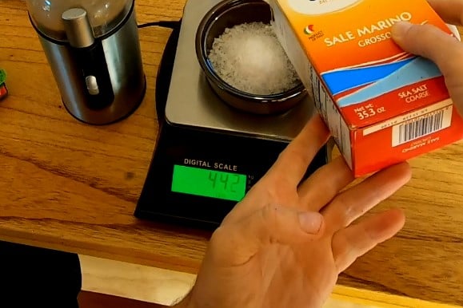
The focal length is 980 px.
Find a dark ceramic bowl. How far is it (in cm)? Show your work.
Location: (216, 29)
Edges: (221, 1), (262, 113)
Apparent size = sqrt((262 - 221)**2 + (113 - 1)**2) = 119 px
Physical size ~ 10.9 cm
Depth = focal length * physical size / apparent size = 980 * 10.9 / 119 = 89.8 cm
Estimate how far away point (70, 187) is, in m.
0.876
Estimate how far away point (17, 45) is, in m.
0.956
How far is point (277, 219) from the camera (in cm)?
72.8
